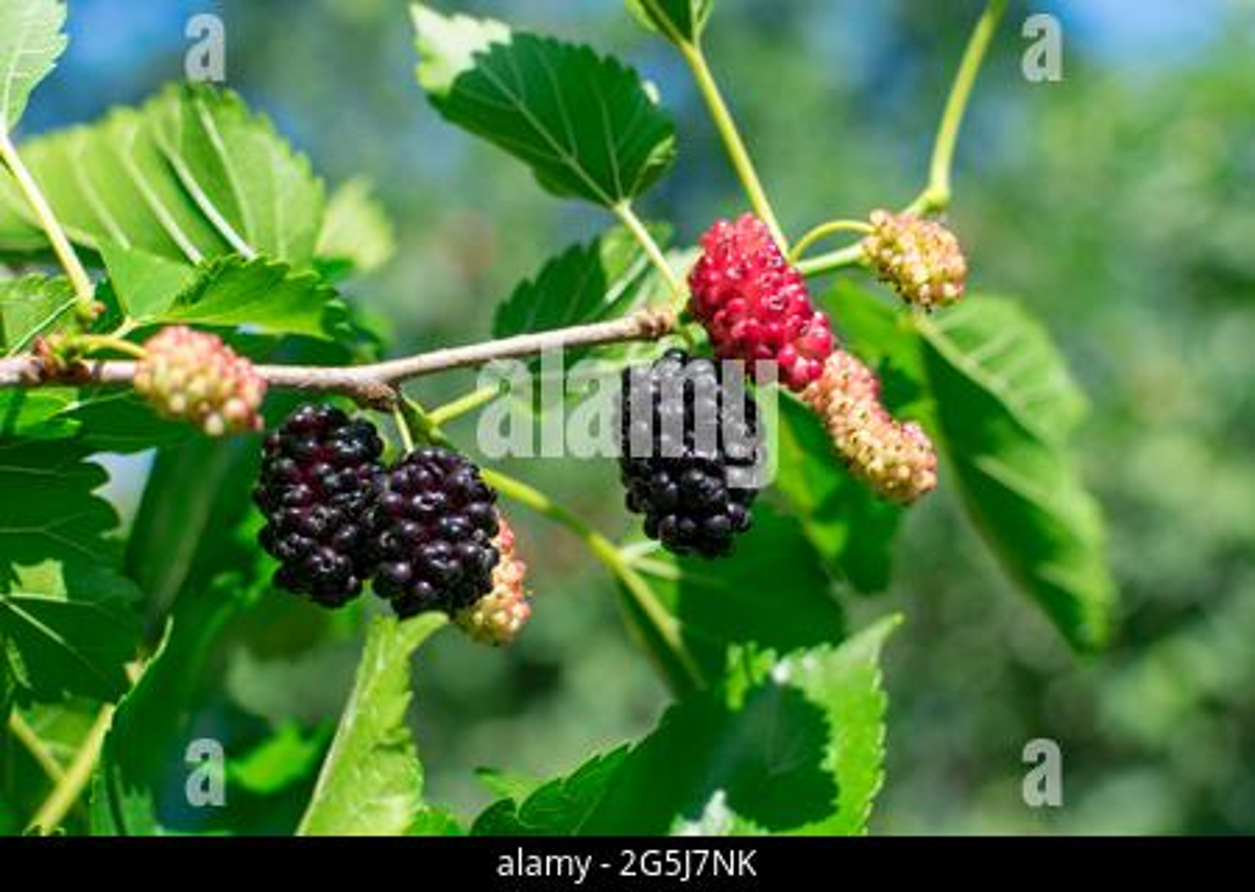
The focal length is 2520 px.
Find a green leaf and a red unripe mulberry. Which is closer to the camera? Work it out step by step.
Green leaf: at (737, 759), depth ~ 29.8 cm
Red unripe mulberry: at (757, 305), depth ~ 27.0 cm
Compare the depths: 27.0 < 29.8
Closer: red unripe mulberry
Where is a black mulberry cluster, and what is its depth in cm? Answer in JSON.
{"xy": [690, 452], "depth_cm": 27.5}
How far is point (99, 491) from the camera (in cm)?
28.2
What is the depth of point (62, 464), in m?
0.276
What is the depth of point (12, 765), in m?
0.318
